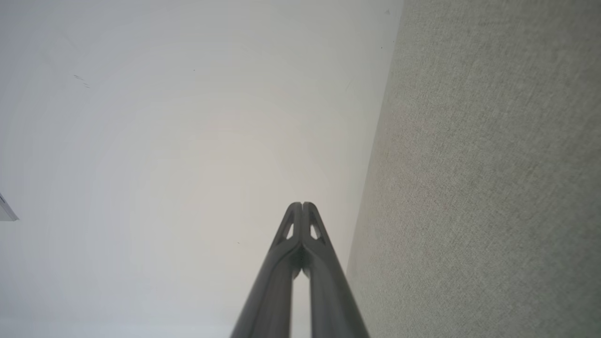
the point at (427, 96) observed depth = 0.23 m
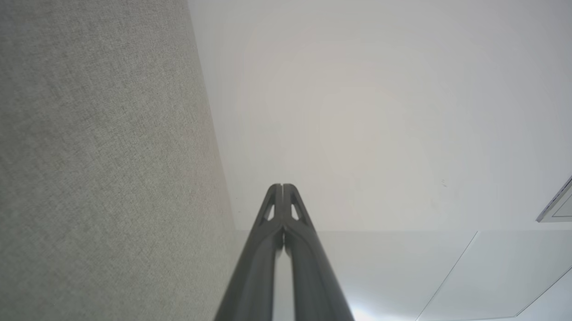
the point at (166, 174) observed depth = 0.23 m
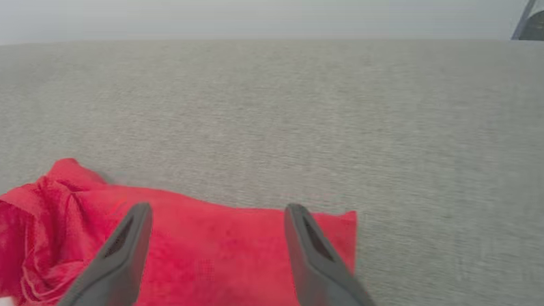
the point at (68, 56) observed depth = 0.40 m
